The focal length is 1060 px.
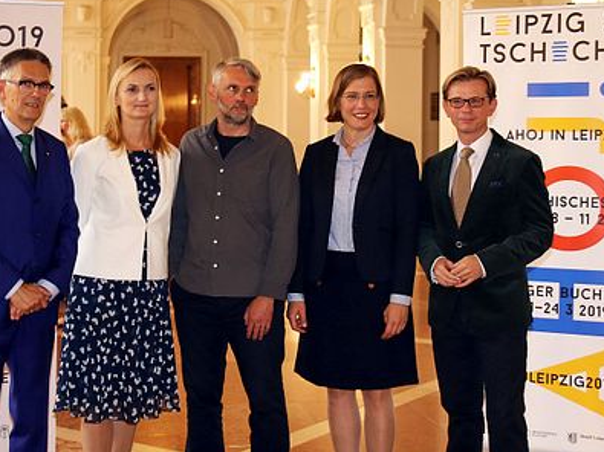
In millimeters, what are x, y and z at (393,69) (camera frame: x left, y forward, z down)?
(-1254, 14573, -2152)

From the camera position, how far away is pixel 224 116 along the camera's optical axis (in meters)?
4.00

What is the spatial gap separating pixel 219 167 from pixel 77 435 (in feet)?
6.40

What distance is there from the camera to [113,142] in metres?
3.92

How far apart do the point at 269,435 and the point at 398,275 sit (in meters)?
0.82

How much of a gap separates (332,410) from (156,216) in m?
1.01

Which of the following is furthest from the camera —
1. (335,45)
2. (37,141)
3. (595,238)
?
(335,45)

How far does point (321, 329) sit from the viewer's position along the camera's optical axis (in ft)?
13.2

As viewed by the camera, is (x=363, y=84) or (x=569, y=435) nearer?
(x=363, y=84)

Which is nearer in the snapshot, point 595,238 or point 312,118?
point 595,238

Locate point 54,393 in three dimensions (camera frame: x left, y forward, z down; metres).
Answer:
(1.05, 4.44, 0.71)

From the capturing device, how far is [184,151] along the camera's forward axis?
407cm

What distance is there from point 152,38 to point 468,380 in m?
20.4

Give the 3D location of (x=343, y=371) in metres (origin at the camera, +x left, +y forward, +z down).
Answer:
(-0.15, 3.97, 0.54)

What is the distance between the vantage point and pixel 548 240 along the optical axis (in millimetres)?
3868

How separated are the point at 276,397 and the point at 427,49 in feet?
71.5

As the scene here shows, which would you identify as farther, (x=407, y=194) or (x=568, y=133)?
(x=568, y=133)

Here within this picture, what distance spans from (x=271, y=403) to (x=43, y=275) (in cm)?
106

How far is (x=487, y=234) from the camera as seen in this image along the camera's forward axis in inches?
154

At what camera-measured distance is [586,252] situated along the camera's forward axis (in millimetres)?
4929

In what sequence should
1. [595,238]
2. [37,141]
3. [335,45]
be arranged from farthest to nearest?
[335,45]
[595,238]
[37,141]

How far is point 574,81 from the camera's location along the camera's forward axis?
4.86m

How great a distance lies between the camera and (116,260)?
385cm
